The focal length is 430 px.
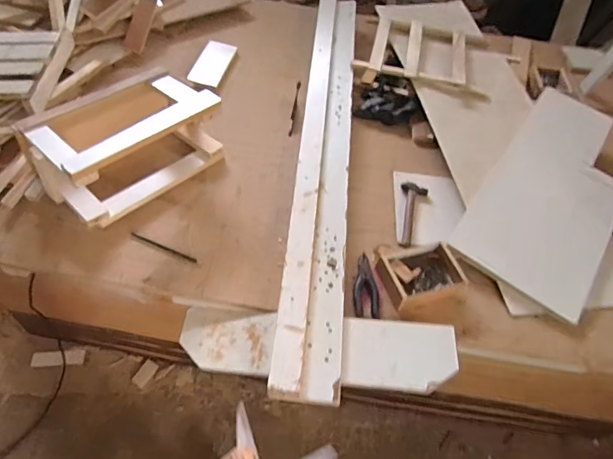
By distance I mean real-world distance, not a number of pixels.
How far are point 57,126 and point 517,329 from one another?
1.017m

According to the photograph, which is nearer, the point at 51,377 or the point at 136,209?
the point at 136,209

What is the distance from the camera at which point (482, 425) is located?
1.416 m

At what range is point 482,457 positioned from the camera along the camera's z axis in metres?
1.385

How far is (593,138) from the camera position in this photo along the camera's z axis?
1178mm

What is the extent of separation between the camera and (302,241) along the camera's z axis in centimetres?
86.3

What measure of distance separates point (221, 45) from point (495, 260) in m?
0.952

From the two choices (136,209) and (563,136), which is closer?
(136,209)

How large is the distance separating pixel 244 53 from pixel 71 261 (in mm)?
838

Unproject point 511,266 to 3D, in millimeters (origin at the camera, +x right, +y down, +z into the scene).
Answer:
(415, 75, 907)

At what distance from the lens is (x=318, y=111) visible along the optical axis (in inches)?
42.98

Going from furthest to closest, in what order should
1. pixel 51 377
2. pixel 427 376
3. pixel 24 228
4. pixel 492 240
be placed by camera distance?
1. pixel 51 377
2. pixel 492 240
3. pixel 24 228
4. pixel 427 376

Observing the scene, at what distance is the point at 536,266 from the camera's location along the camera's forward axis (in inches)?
35.06

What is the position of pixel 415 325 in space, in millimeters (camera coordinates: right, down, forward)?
(196, 174, 791)

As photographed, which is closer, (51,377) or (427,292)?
(427,292)

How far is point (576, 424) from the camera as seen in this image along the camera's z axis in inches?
56.37

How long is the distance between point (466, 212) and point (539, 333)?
28.7 cm

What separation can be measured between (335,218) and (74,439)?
111.0cm

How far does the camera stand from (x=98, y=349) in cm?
140.0

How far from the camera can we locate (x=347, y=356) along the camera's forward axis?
2.477ft

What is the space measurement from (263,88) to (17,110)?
0.634 m

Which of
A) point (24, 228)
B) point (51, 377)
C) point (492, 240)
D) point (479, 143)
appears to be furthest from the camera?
point (51, 377)

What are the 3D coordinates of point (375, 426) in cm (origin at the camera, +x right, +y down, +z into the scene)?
(22.0, 63.5, 139.3)
